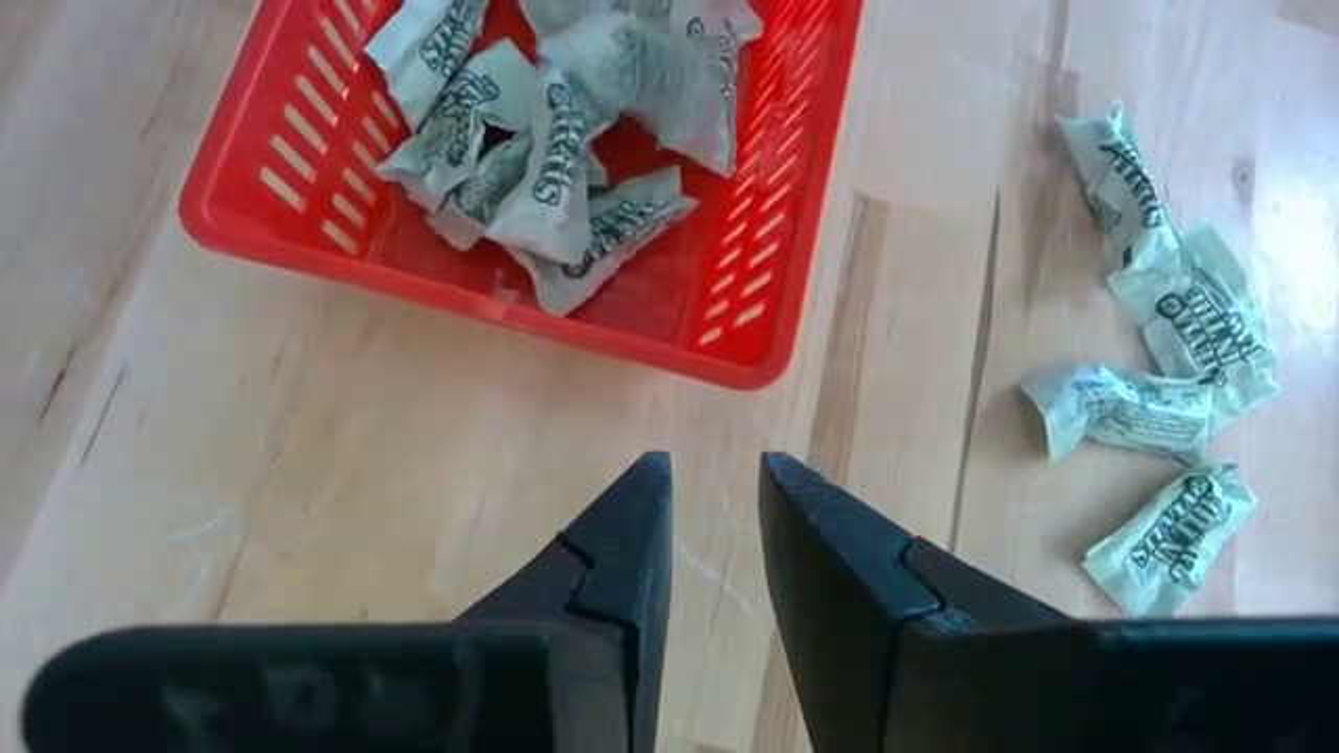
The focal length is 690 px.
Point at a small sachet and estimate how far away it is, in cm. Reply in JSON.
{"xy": [1151, 563], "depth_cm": 18.6}
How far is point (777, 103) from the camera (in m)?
0.174
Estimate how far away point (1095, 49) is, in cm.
22.4
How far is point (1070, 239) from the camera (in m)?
0.209
